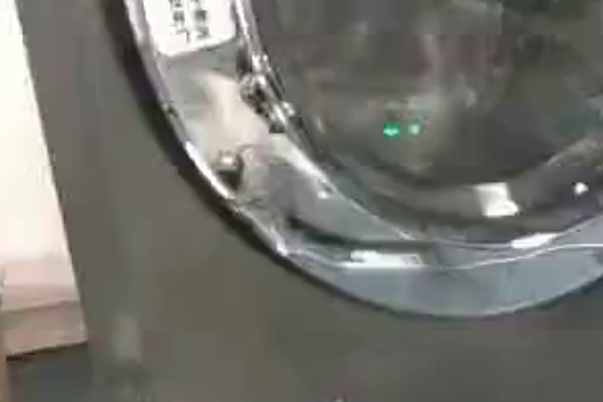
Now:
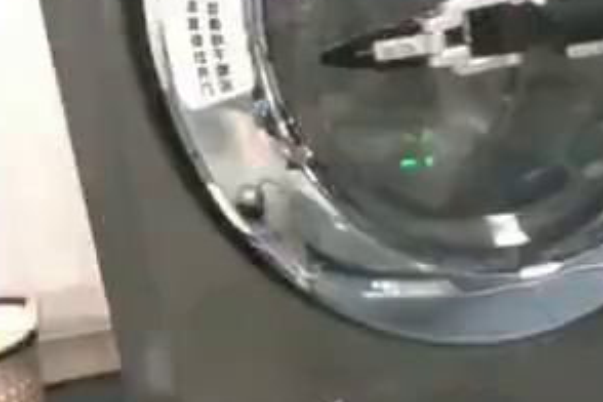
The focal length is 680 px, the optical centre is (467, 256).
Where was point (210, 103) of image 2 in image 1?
[186, 51]
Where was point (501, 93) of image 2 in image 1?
[491, 64]
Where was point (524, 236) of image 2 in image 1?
[513, 207]
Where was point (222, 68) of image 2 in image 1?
[199, 14]
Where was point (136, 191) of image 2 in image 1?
[106, 147]
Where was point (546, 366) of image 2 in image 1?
[530, 344]
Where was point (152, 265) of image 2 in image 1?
[123, 227]
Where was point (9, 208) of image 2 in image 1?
out of view
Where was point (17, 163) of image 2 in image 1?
out of view
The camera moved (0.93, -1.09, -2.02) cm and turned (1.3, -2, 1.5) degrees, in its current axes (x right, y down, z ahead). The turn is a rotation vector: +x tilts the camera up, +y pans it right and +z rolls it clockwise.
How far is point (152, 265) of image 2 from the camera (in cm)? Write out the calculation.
In image 1: (123, 227)
Lens distortion: small
Without the rotation = (123, 227) rotated by (-1.3, 2, -1.5) degrees = (152, 251)
Parallax in y = 251 - 265 = -14 px
Pixels from centre = 251 - 256 = -5 px
Depth = (focal length · move down - pixels from centre · move ahead) / parallax = (680 · (-1.09) - (-5) · (-2.02)) / (-14) = (-741.2 - 10.1) / (-14) = -751.3 / (-14) = 53.7 cm
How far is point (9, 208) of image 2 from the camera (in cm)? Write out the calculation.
In image 1: out of view, so can't triangulate
Depth ≈ 115.9 cm
